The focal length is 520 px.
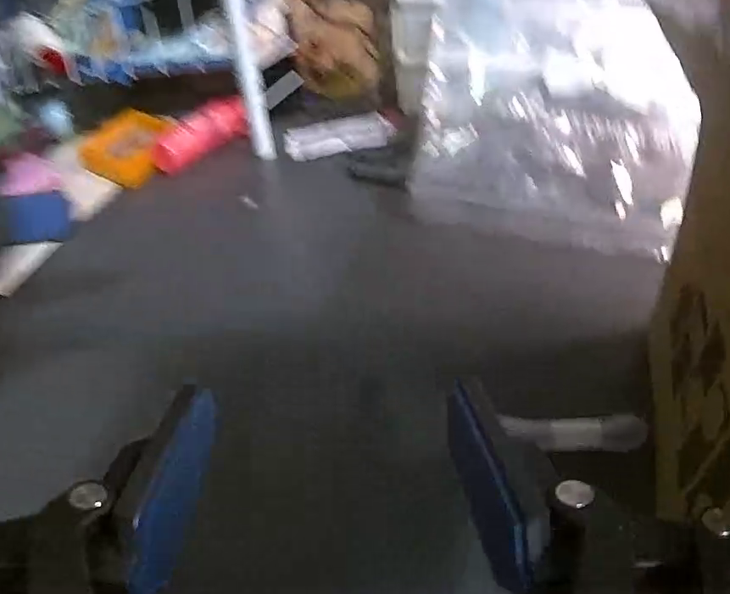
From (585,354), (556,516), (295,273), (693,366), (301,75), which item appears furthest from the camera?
(301,75)

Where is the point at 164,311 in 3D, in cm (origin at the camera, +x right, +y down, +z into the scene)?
(-10.6, 0.9, 26.2)

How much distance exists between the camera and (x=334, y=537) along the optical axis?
0.167m

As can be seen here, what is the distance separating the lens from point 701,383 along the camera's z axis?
137 mm

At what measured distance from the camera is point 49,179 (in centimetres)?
35.4

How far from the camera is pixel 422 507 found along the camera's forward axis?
0.173 metres

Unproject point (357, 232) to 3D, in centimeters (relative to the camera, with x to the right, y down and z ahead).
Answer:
(-0.4, -3.7, 29.8)

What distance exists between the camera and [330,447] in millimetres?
195

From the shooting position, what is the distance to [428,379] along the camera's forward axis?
0.215 m

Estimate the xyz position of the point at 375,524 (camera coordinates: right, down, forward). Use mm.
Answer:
(4, 80, 170)

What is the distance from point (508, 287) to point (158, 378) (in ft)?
0.572

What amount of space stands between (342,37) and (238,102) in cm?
10.6

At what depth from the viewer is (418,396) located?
0.210 metres

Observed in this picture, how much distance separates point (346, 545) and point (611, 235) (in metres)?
0.211

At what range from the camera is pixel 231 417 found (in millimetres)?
210

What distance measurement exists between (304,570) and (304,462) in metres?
0.044

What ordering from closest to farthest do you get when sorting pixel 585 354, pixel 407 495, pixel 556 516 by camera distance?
pixel 556 516 → pixel 407 495 → pixel 585 354

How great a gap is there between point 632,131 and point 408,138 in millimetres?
171

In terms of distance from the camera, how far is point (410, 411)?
0.204 m

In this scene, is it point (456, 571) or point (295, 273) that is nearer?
point (456, 571)

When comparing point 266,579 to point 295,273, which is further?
point 295,273

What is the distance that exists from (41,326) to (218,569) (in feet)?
0.616

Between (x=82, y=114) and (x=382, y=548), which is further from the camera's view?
(x=82, y=114)
